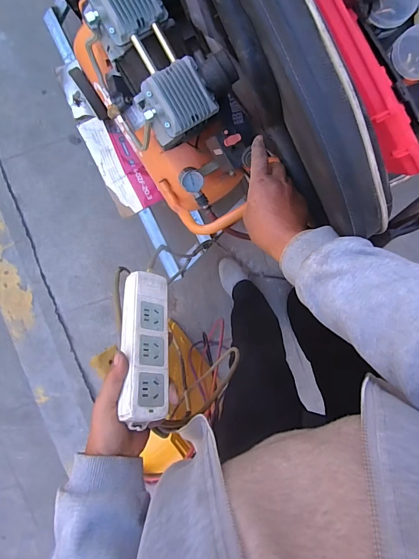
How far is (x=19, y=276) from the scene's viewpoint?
46.52 inches

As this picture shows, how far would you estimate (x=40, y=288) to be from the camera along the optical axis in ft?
3.91

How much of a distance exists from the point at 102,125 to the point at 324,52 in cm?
82.0

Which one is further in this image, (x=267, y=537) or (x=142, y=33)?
(x=142, y=33)

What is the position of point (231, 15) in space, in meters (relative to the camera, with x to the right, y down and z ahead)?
(0.021, -0.251, 0.288)

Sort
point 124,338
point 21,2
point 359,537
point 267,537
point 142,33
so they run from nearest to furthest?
point 359,537, point 267,537, point 124,338, point 142,33, point 21,2

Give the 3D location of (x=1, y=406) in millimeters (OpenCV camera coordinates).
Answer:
(-721, 422, 1260)

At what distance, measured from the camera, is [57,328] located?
1239mm

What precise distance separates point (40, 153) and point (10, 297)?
0.51m

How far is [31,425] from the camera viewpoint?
132.3cm

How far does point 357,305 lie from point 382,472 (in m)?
0.12

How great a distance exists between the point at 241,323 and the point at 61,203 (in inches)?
28.44

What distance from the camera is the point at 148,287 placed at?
0.44 m

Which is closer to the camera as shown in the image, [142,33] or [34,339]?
[142,33]

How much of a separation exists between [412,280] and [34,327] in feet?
4.04

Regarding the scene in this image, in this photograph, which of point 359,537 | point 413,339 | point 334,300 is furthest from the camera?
point 334,300

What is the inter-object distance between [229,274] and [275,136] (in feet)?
2.50

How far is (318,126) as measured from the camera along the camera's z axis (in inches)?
10.09

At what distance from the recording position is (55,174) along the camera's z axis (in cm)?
111.7

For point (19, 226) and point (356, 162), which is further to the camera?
point (19, 226)

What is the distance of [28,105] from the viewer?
3.468 ft

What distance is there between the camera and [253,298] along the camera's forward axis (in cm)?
104.7

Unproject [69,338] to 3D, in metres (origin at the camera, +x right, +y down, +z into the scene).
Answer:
(-0.496, 0.194, 1.250)
